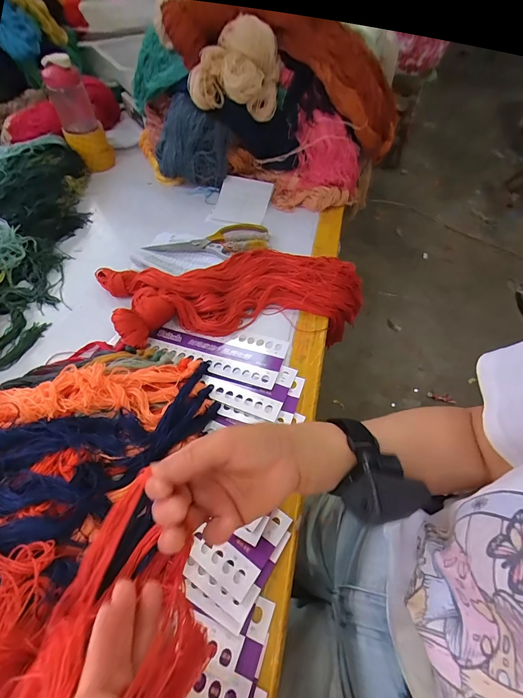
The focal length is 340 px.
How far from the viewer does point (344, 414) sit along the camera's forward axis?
3.735ft

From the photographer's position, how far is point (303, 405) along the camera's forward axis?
420 millimetres

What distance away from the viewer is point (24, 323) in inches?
20.00

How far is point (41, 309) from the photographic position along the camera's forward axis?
528mm

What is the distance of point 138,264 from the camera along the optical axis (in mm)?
565

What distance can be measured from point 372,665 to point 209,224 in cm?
68.1

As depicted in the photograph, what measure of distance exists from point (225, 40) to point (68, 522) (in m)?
0.779

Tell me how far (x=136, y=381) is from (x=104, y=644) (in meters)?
0.261

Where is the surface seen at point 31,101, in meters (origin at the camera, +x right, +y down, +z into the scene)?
(-0.606, -0.653, 0.901)

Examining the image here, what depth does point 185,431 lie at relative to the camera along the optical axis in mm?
385

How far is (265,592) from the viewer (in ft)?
1.019

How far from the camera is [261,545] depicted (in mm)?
328

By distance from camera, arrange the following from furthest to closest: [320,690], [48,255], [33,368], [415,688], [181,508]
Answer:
[48,255]
[33,368]
[320,690]
[415,688]
[181,508]

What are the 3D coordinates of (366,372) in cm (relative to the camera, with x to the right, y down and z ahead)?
(38.3, 8.7, 122.8)

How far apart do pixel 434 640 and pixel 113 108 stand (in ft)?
4.139

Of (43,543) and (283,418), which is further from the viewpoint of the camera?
(283,418)

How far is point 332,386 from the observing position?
1179 mm

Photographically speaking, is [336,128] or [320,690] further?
[336,128]

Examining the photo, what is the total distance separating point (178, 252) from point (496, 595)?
584 mm

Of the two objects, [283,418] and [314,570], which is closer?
[283,418]

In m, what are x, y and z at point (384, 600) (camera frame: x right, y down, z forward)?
(0.115, 0.235, 0.313)

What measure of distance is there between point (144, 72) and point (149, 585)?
913 mm

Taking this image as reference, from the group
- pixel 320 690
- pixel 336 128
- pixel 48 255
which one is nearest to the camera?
pixel 320 690
